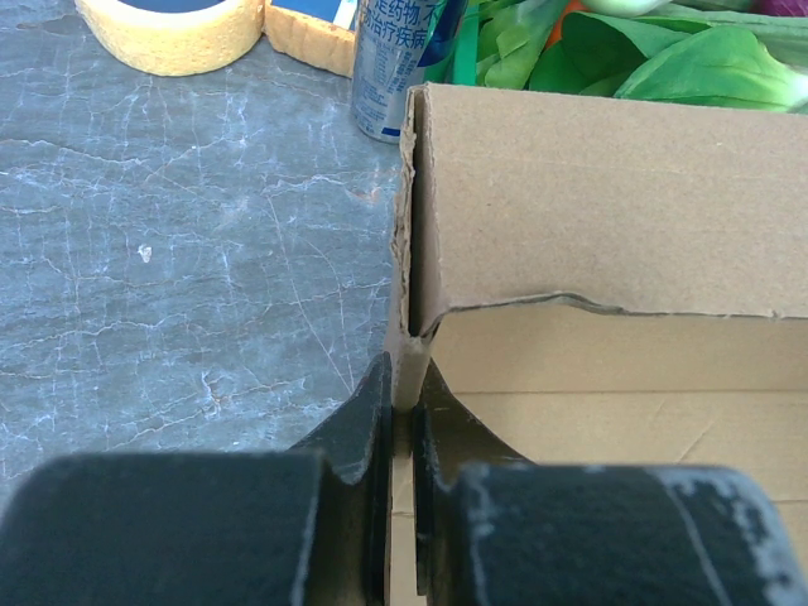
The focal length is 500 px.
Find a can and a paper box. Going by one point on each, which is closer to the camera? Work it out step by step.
Can: at (405, 37), depth ≈ 23.1 cm
Paper box: at (601, 253), depth ≈ 8.2 cm
Depths: 8.2 < 23.1
Answer: paper box
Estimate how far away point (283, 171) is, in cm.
29.1
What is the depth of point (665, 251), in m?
0.083
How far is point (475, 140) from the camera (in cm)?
9.5
